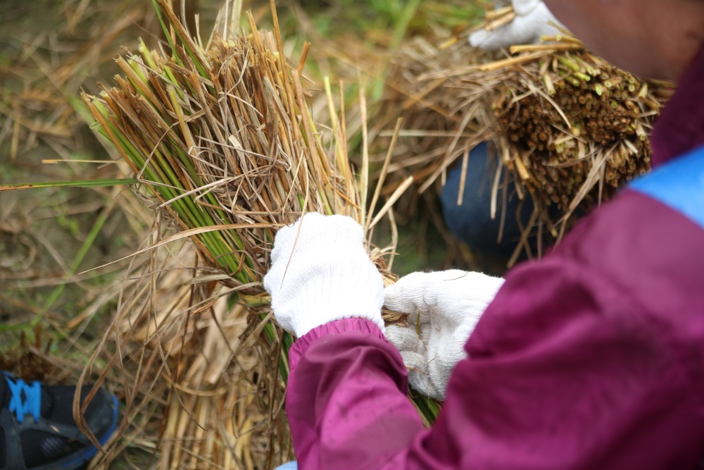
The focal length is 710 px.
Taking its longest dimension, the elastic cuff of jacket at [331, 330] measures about 3.1 inches.
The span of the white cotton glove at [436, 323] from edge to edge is 3.7 inches.
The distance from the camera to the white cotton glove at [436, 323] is 29.8 inches.
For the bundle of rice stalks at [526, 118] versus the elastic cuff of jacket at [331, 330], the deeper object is the bundle of rice stalks.
